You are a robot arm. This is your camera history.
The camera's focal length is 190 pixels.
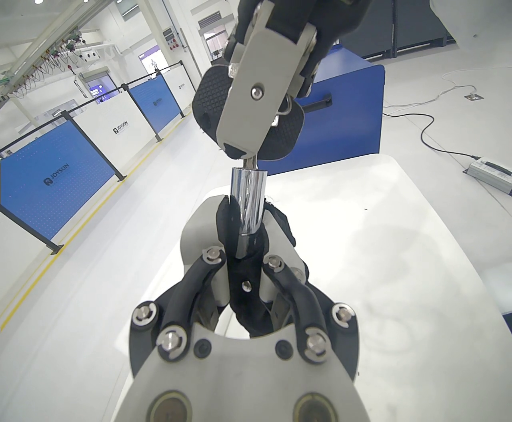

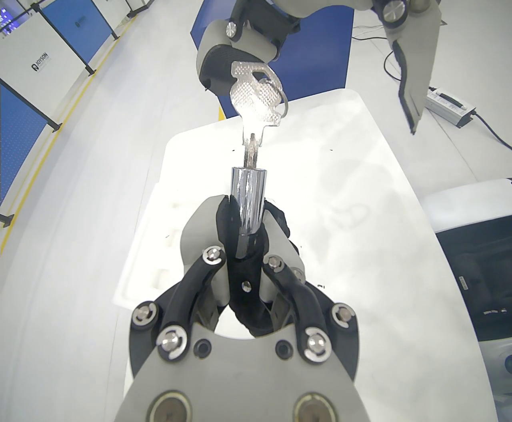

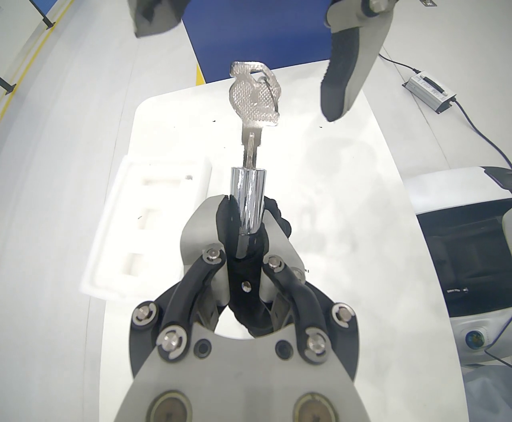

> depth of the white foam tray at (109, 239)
Approximately 37.4 centimeters.
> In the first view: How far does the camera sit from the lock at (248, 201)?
Approximately 10.4 centimeters.
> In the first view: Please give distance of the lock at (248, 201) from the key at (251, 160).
Approximately 2.2 centimeters.
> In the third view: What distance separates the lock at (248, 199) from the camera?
Approximately 10.5 centimeters.
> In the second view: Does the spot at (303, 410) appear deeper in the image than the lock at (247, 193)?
No.
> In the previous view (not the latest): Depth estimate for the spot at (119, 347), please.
Approximately 98.1 centimeters.
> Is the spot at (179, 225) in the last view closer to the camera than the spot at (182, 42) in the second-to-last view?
Yes.
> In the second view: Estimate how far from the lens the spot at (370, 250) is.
Approximately 33.6 centimeters.
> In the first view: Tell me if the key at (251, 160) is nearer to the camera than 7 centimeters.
No.
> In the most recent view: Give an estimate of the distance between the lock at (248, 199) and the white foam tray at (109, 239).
Approximately 38.8 centimeters.
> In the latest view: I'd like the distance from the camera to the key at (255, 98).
Approximately 9.8 centimeters.
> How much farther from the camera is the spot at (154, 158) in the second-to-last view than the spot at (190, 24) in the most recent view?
113.7 centimeters.
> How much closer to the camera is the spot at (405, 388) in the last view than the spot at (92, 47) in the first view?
387.3 centimeters.
